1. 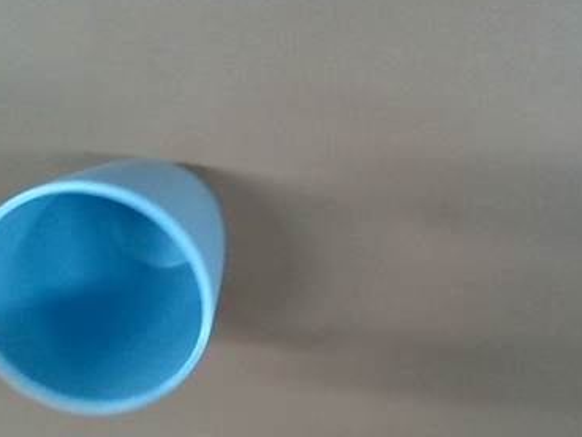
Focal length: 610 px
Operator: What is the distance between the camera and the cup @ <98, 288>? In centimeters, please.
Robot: 26.8 cm
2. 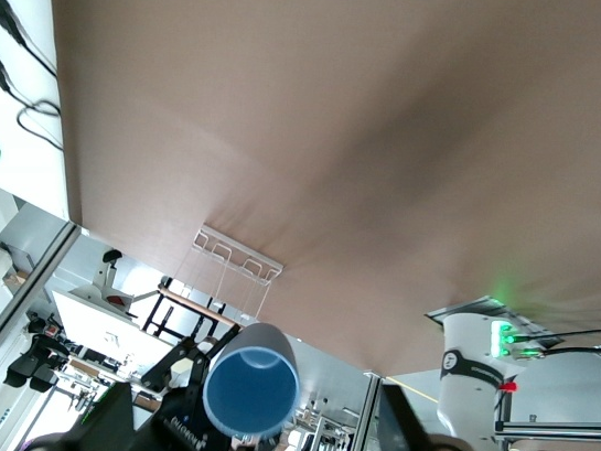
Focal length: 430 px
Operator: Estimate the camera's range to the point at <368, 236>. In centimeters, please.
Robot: 86.5 cm
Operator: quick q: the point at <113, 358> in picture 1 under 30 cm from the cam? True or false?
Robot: true
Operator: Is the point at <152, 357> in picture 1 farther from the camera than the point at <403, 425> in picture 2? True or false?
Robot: true
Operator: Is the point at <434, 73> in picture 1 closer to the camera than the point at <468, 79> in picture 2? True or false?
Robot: true
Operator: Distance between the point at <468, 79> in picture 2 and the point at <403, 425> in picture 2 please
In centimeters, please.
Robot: 49.6 cm
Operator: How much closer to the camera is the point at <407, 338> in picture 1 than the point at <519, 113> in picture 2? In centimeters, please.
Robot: 22.9 cm
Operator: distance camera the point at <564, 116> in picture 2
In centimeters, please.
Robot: 52.1 cm
